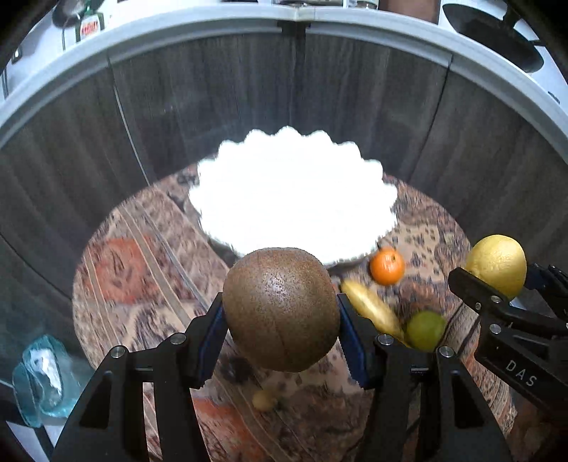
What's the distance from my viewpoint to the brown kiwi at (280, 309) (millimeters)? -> It's 85 millimeters away.
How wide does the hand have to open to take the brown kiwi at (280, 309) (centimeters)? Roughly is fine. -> About 5 centimeters.
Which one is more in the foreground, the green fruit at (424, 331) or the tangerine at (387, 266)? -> The green fruit, by the look of it.
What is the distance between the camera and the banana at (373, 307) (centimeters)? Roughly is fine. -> Its depth is about 22 centimeters.
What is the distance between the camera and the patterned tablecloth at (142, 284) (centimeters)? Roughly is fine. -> Roughly 25 centimeters from the viewpoint.
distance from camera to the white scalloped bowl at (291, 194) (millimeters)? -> 349 millimeters from the camera.
